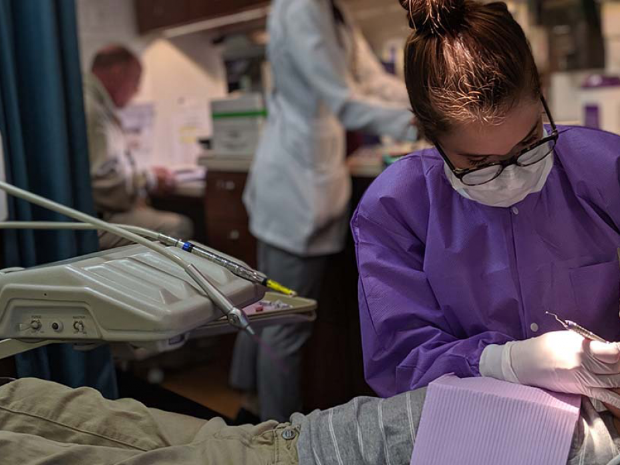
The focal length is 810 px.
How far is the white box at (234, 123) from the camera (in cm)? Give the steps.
Opposite edges: (240, 94), (240, 154)
True size: about 21.9 cm
Size in the image = 154 - 94 = 60 px
Depth = focal length * true size / size in the image = 810 * 21.9 / 60 = 295.6 cm
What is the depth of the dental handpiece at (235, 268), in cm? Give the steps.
Opposite edges: (157, 233), (296, 295)
True size: about 20.6 cm
Size in the image = sqrt((296 - 157)^2 + (295 - 233)^2) = 152 px
Depth = focal length * true size / size in the image = 810 * 20.6 / 152 = 109.8 cm
